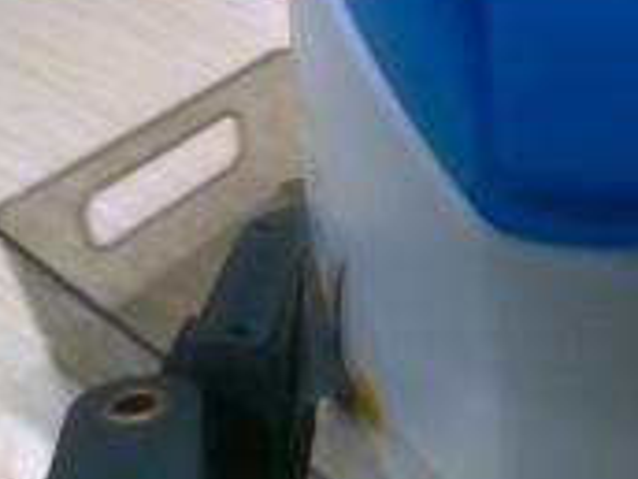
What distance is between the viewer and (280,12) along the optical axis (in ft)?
1.81

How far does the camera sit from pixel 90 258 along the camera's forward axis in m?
0.33

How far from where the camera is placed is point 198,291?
0.36 meters

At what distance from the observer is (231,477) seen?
76 millimetres

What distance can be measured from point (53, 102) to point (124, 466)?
0.45m

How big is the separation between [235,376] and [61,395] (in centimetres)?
27.3

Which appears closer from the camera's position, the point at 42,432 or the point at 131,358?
the point at 131,358

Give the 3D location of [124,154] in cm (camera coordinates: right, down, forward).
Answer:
(-7.5, -3.4, 32.2)

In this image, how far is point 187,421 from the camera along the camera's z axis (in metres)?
0.07

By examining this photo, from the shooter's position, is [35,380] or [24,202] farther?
[35,380]

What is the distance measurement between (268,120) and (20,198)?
0.400 feet

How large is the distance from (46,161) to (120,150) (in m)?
0.14

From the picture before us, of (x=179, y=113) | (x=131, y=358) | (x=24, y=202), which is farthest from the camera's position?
(x=179, y=113)

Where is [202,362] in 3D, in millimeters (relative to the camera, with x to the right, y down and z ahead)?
(-10, 11, 75)

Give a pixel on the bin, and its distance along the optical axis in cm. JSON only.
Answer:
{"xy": [142, 228], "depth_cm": 34.9}

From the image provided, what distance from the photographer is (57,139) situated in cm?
45.3

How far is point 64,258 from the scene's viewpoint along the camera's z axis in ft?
1.06

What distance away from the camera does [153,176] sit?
42.7cm

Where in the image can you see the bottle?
(569, 194)
